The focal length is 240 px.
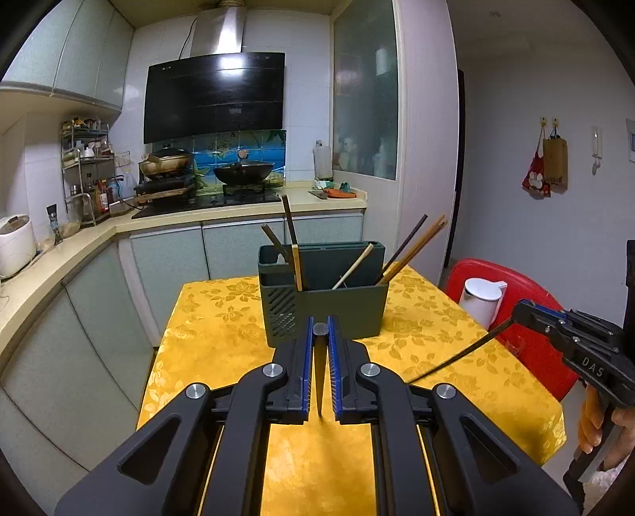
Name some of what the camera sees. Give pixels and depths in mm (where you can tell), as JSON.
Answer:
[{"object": "yellow tabletop", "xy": [206, 329], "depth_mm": 440}, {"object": "dark chopstick", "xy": [319, 376]}]

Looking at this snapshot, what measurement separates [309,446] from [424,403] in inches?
10.02

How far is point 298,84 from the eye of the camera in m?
1.267

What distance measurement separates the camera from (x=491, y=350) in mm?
370

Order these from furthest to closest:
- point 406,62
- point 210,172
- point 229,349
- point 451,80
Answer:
point 210,172 → point 451,80 → point 406,62 → point 229,349

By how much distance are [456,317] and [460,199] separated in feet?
6.654

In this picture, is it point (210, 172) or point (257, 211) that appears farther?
point (210, 172)

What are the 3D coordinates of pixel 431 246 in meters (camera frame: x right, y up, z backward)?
(0.512, 0.076, -1.010)

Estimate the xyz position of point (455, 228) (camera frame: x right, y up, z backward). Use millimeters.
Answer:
(1387, 348, -2159)

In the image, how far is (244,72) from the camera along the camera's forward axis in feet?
3.410

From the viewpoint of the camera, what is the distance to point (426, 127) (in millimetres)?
773

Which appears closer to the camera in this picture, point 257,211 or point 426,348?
point 426,348

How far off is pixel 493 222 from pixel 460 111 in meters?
1.063

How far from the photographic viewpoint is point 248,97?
1118 mm

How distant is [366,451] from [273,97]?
1538mm

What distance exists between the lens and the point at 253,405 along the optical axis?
6.1 cm

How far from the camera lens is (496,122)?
1386 millimetres

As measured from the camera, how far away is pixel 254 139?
1.350m
